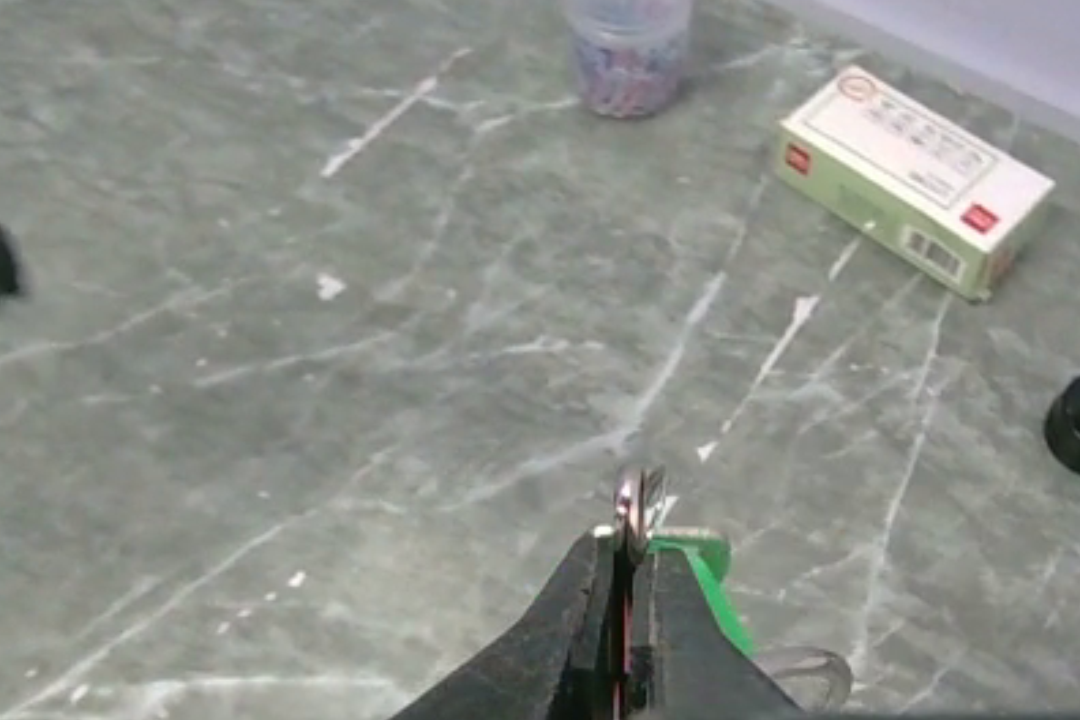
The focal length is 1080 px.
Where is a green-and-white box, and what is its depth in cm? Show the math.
Location: (906, 175)
Edge pixels: (873, 235), (943, 118)
Apparent span = sqrt((943 - 873)^2 + (235 - 118)^2) = 136 px
True span: about 6.1 cm
Depth = focal length * true span / apparent span = 1080 * 6.1 / 136 = 48.4 cm
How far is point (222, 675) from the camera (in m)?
0.38
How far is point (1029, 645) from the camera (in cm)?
40.0
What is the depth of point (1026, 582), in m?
0.41
